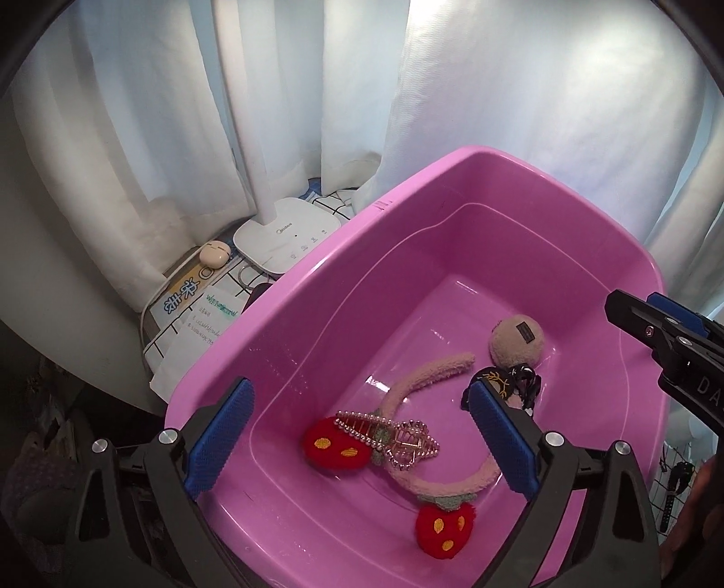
Q: Given 600 mm, is the point at 380,173 nearer the camera than that? Yes or no?
A: Yes.
Q: Next, the distance between the point at 362,320 and the point at 344,84. Give it in millimetres. Roughly is fine.
A: About 304 mm.
Q: How distant is the point at 444,370 from the point at 235,174? Give it in millimetres. Roughly is fine.
A: About 361 mm.
